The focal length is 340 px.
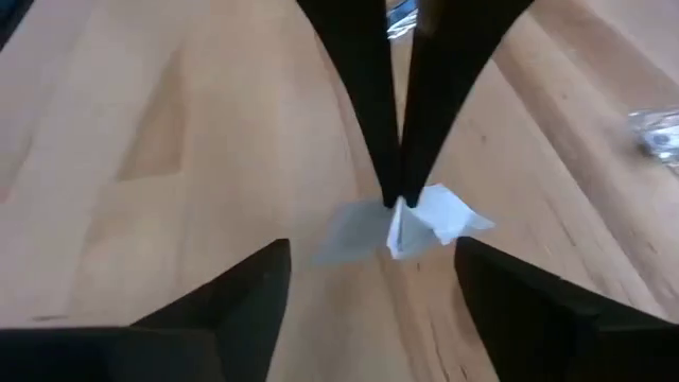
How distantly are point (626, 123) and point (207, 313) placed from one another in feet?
0.693

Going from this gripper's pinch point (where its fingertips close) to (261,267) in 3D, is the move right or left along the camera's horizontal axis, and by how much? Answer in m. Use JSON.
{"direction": "left", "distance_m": 0.030}

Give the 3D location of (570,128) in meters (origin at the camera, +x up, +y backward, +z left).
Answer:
(0.032, -0.174, -0.115)

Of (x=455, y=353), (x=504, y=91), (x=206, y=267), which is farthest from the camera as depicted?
(x=504, y=91)

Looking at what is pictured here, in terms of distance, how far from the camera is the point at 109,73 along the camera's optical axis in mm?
215

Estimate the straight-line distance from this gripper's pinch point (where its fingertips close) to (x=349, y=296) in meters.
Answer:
0.032

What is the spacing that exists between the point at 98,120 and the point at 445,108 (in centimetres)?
19.6

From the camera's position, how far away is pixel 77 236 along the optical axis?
0.151m

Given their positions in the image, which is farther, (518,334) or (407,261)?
(407,261)

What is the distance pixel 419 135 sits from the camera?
0.306 ft

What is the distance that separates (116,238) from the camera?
15.0cm

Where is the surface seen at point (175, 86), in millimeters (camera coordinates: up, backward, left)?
(63, -206, 102)

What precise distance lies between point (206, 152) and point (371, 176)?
0.085 m

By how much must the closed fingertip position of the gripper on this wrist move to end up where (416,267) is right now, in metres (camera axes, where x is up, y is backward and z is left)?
(-0.012, -0.027, -0.018)

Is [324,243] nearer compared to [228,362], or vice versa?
[228,362]

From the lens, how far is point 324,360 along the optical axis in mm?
119

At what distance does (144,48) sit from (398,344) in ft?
0.790

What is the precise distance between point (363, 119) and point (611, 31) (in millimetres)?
226

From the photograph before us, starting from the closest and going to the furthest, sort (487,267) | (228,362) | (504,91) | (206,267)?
1. (228,362)
2. (487,267)
3. (206,267)
4. (504,91)

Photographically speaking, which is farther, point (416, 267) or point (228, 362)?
point (416, 267)

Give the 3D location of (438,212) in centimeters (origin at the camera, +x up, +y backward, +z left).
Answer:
(-0.7, -11.8, -3.2)

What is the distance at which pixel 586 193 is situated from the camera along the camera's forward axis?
152mm

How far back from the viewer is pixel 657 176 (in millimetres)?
156

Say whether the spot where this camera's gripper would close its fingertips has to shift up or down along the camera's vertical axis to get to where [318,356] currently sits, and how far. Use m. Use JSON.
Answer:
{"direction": "down", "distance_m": 0.039}

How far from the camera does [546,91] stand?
0.624ft

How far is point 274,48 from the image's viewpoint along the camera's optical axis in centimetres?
22.3
